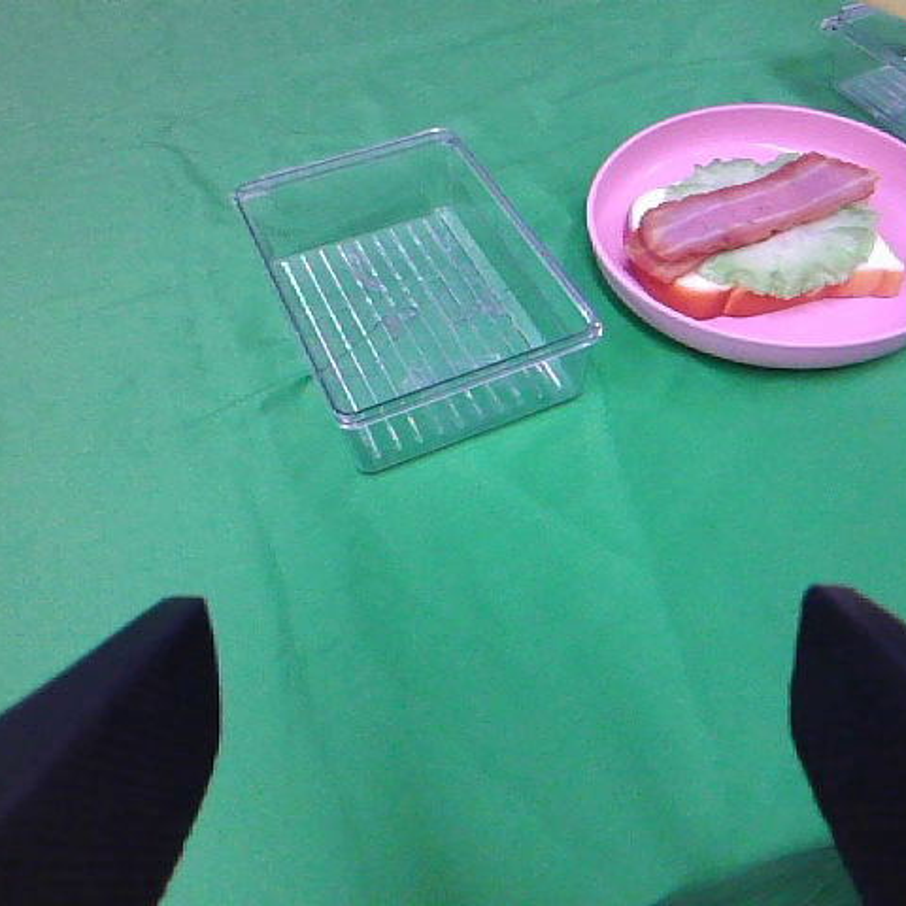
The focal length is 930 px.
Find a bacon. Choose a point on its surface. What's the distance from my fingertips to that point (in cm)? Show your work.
Where the fingertips would meet: pixel (502, 656), depth ≈ 12.1 cm
Bacon: pixel (684, 231), depth ≈ 50.1 cm
Ahead = object depth − fingertip depth = 50.1 − 12.1 = 38.0 cm
Right of the fingertips ≈ 9.8 cm
Down from the fingertips ≈ -12.9 cm
Straight-line distance = √(ahead² + right² + down²) = √(38.0² + 9.8² + (-12.9)²) = 41.3 cm
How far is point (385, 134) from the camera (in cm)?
62.7
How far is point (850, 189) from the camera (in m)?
0.517
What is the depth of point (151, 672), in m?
0.099
